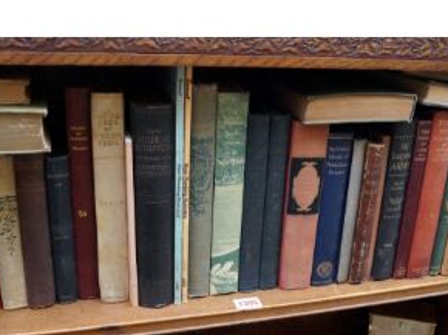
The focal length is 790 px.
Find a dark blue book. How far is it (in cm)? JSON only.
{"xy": [254, 201], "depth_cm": 93.2}
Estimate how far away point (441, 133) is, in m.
0.951
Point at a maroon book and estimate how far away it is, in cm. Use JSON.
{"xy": [82, 190], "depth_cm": 87.8}
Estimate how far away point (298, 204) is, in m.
0.943
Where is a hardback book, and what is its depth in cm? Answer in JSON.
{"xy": [110, 195], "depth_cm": 88.3}
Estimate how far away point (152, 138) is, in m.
0.849
